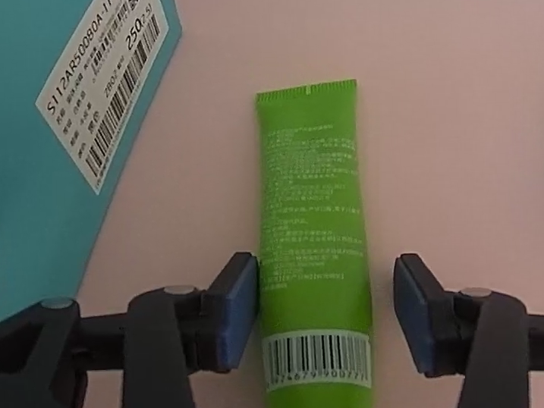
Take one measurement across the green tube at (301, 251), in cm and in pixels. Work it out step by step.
Real span ≈ 2.7 cm
Edges: (260, 252), (365, 250)
Span in pixels = √((365 - 260)² + (252 - 250)²) = 105 px
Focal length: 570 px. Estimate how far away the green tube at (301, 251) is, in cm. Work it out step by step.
Distance from the camera = focal length · real span / span in pixels = 570 · 2.7 / 105 = 14.7 cm
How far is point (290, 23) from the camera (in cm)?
24.0
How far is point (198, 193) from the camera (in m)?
0.190
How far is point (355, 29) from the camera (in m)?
0.235
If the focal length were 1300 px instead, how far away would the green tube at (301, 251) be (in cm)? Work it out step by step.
Distance from the camera = focal length · real span / span in pixels = 1300 · 2.7 / 105 = 33.4 cm
